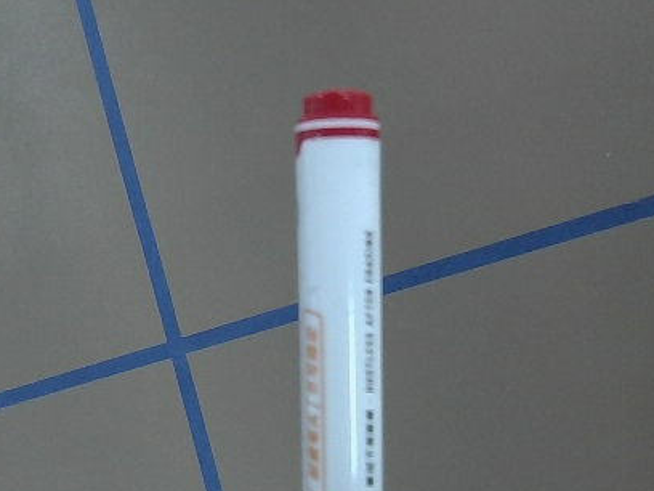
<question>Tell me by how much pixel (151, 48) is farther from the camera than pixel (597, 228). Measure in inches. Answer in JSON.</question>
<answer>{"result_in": 2.6}</answer>
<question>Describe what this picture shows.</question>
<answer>A white marker with a red end extends up from the bottom of the picture, in front of a plain grey-brown surface crossed by two blue lines.</answer>
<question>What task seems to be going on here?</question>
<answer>It may involve handling a marker over a surface with blue lines, but the exact task isn't clear from this one photo.</answer>
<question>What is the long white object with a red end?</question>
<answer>It is a marker pen with printed text along its side.</answer>
